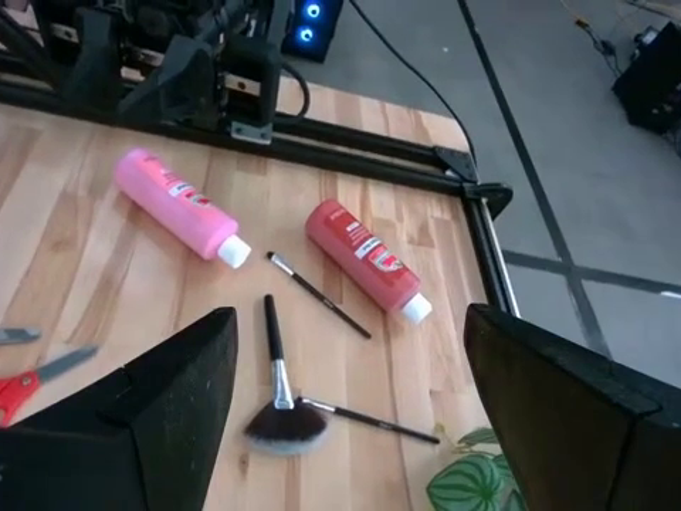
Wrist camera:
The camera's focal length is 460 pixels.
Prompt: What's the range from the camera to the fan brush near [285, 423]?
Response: 39.1 cm

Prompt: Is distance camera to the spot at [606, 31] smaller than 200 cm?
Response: no

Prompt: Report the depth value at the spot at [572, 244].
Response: 212.6 cm

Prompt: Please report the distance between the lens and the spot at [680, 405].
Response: 6.6 cm

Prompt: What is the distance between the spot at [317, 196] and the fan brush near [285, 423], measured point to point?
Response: 28.4 cm

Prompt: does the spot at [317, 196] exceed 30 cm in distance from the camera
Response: yes

